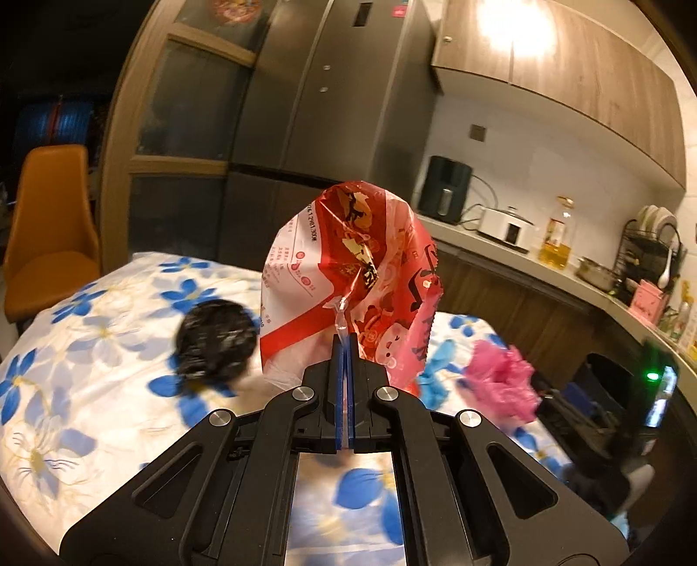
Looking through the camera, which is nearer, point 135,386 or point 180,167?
point 135,386

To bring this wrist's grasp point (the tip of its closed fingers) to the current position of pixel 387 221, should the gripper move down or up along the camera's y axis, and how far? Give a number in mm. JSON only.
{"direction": "up", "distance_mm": 69}

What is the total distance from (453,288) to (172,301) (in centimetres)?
86.0

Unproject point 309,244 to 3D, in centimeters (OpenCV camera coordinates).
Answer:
(-2.4, -2.1, 17.0)

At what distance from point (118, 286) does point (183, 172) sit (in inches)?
34.34

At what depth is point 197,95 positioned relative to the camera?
84.4 cm

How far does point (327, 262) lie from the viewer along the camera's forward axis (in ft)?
0.526

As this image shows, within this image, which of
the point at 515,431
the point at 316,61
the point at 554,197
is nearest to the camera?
the point at 515,431

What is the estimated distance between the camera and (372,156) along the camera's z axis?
0.798 meters

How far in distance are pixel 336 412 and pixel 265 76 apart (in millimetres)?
1309

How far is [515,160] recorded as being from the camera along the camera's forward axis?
112.0 cm

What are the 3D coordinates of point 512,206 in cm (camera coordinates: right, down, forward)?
(80.6, -34.2, 107.3)

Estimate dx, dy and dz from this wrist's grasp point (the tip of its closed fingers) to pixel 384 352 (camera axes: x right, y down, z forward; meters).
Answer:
(0.021, 0.005, 0.007)

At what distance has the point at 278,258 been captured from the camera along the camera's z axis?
0.534 ft

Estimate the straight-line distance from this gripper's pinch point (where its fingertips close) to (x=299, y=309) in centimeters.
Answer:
3.6

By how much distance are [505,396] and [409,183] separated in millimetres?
1212

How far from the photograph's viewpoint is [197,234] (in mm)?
1160

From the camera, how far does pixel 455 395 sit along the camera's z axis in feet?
0.949

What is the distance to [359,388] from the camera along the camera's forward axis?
0.089 m

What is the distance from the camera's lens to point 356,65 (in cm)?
72.5

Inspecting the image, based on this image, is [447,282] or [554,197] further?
[554,197]

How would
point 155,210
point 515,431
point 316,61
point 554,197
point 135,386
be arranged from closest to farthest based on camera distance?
1. point 135,386
2. point 515,431
3. point 316,61
4. point 155,210
5. point 554,197

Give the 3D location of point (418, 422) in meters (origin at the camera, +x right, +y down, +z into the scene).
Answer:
(0.021, 0.042, 0.067)

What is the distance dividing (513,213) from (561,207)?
28.8 centimetres

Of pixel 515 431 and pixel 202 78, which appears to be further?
pixel 202 78

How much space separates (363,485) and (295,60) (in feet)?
4.187

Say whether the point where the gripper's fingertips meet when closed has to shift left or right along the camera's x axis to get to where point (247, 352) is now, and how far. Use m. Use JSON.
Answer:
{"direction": "left", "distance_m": 0.088}
